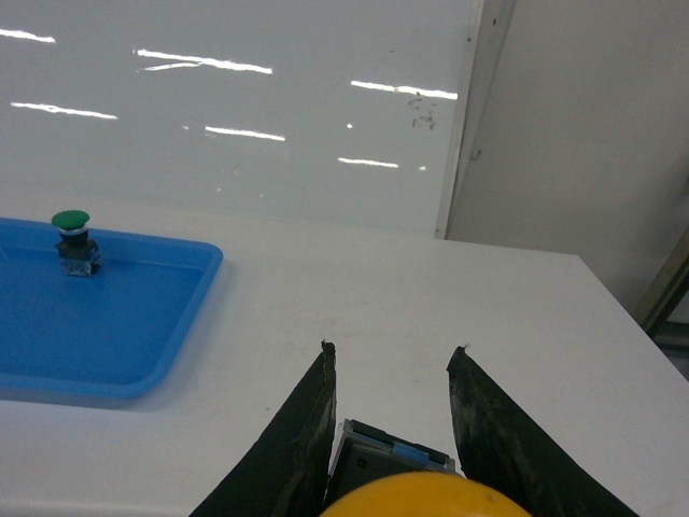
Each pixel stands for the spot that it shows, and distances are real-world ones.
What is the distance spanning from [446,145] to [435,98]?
7.9cm

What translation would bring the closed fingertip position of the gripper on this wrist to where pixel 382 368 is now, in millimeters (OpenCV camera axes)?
(25, 87, 385)

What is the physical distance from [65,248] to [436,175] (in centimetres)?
55.3

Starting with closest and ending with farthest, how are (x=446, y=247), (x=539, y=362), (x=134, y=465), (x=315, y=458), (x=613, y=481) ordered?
1. (x=315, y=458)
2. (x=134, y=465)
3. (x=613, y=481)
4. (x=539, y=362)
5. (x=446, y=247)

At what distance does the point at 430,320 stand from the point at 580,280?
12.10 inches

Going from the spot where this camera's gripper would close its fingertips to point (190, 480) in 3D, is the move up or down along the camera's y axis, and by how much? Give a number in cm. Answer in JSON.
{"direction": "down", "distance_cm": 14.7}

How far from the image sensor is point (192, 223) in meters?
0.686

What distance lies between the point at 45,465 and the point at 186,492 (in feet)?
0.377

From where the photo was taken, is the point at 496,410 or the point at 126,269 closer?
the point at 496,410

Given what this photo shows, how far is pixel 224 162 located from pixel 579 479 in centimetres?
73.4

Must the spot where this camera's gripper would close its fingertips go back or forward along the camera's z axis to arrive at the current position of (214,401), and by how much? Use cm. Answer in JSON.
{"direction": "forward", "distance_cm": 31.2}

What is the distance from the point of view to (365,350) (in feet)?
1.657

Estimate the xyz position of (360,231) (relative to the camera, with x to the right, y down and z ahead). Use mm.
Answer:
(13, -69, 750)

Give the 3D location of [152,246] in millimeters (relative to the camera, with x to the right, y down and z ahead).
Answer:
(-263, -33, 569)

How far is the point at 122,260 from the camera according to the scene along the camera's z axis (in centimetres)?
57.2

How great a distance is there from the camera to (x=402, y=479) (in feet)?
0.215

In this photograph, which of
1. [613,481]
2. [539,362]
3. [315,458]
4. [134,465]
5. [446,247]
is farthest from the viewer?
[446,247]

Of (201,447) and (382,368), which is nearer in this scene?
(201,447)

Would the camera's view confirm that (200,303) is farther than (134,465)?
Yes

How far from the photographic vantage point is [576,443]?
17.34 inches

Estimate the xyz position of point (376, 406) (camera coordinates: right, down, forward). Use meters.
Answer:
(0.024, 0.137, 0.440)

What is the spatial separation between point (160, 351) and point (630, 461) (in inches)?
19.21

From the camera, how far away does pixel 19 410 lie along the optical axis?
37.9 centimetres

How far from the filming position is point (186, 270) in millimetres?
575

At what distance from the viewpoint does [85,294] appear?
0.507 meters

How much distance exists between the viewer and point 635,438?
0.455 metres

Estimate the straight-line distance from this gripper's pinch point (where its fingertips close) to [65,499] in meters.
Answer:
0.354
